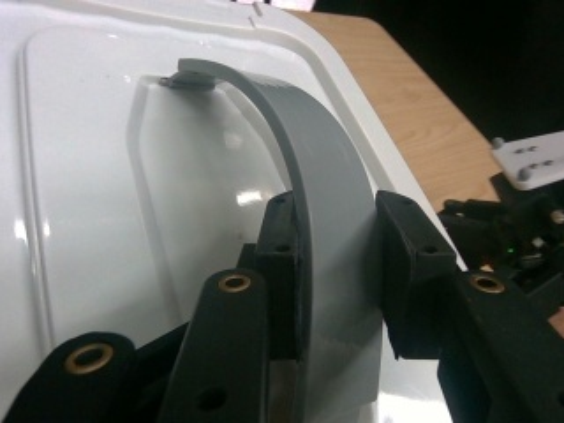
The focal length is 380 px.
Query: What's the length of the vector from the lid at column 80, row 177 to the spot at pixel column 480, row 83?
Result: About 50.5 in.
Query: Less than 10 in from the camera: is that where the lid at column 80, row 177 is? Answer yes or no.
Result: yes
Query: When you look at this picture and think about how far things are from the camera, which would you say is nearer, the spot at pixel column 164, row 238 or the spot at pixel column 480, row 83?
Result: The spot at pixel column 164, row 238, it seems.
Query: What's the range from the camera to the spot at pixel column 76, row 164?
Result: 6.4 in, roughly.
Query: How far into the scene is the spot at pixel column 85, row 175, counting from the camera?
Result: That's 6.3 in.
